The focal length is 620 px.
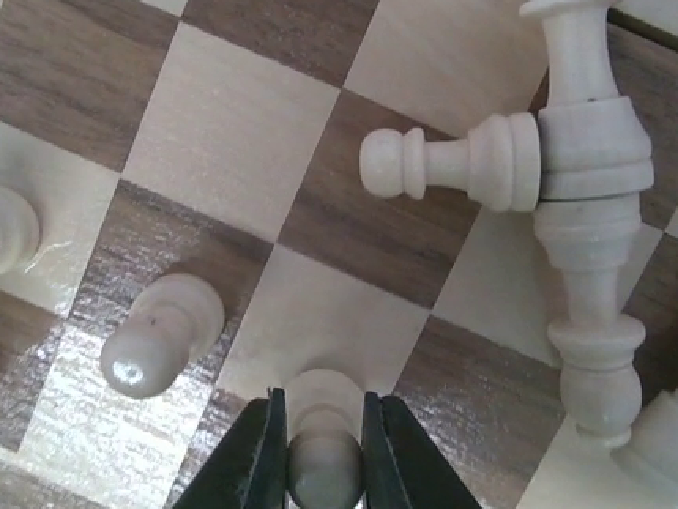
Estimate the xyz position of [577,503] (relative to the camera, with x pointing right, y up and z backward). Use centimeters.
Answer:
(4.4, -4.6, -12.0)

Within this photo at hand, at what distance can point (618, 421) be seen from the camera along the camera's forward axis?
102 millimetres

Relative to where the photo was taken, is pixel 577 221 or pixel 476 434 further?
pixel 476 434

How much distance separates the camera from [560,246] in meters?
0.097

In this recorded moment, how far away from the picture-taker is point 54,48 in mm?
105

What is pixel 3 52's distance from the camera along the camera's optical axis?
105 millimetres

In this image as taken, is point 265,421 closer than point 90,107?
Yes

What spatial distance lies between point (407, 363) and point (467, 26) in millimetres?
60

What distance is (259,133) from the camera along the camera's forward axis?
0.351 ft

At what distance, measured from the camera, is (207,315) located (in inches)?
4.21

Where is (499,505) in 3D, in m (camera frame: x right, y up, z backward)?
(0.030, -0.047, -0.120)

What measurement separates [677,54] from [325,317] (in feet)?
0.245

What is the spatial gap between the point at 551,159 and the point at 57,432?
0.338 ft

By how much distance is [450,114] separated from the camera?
10.6 centimetres

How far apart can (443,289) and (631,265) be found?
0.108 ft

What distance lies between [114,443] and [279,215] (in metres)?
0.056

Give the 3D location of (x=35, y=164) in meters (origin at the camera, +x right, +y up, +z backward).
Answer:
(-0.055, 0.016, -0.109)

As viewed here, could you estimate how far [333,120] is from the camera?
0.349ft

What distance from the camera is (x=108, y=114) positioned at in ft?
0.350

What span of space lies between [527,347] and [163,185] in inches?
2.83

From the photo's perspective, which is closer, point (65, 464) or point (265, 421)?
point (265, 421)
